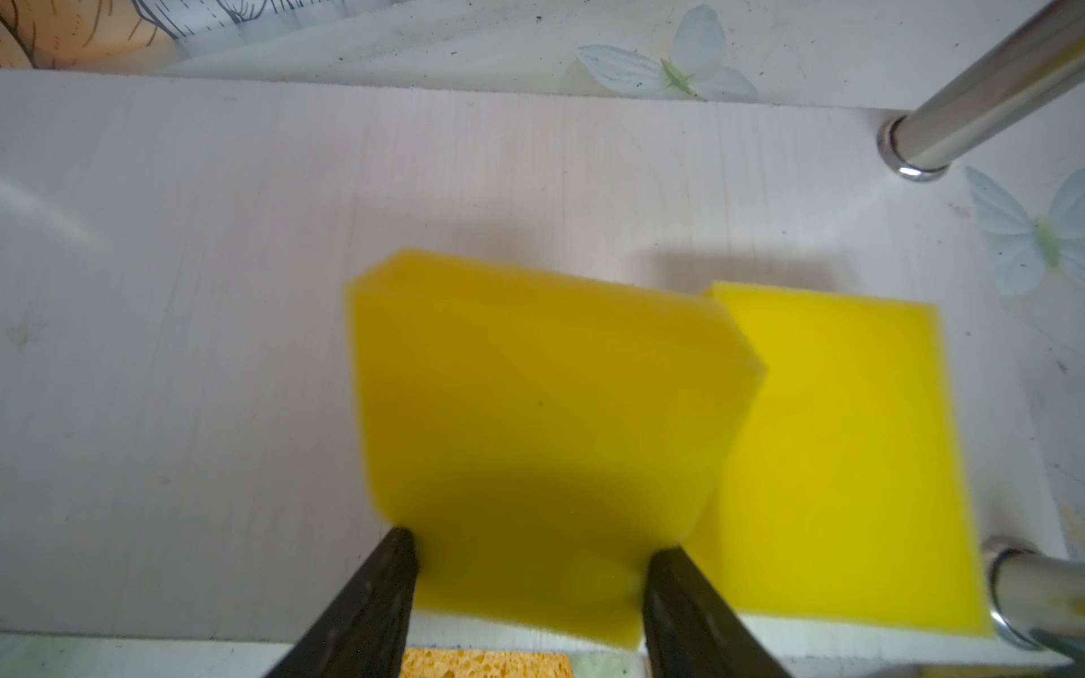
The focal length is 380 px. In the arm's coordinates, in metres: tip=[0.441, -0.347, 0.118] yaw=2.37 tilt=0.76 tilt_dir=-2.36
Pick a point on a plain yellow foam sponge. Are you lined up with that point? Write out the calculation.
Plain yellow foam sponge: pixel (555, 396)
Where the gripper would land, going straight down: (526, 547)
Error right in the picture: about 0.005 m
Error up in the picture: about 0.030 m
Picture right, in the arm's axes = (cos(yaw), sin(yaw)) = (cos(2.37), sin(2.37)) = (-0.717, 0.697)
Picture up, in the arm's axes = (-sin(yaw), cos(yaw)) = (-0.697, -0.717)
Move = error right * picture right + error up * picture up = 0.005 * (-0.717, 0.697) + 0.030 * (-0.697, -0.717) = (-0.024, -0.018) m
Goal = tip + move = (0.441, -0.347) + (-0.024, -0.018) = (0.417, -0.365) m
Length of the move = sqrt((-0.024)^2 + (-0.018)^2) = 0.030 m
Lined up (within 0.02 m)? 0.030 >= 0.02, so no
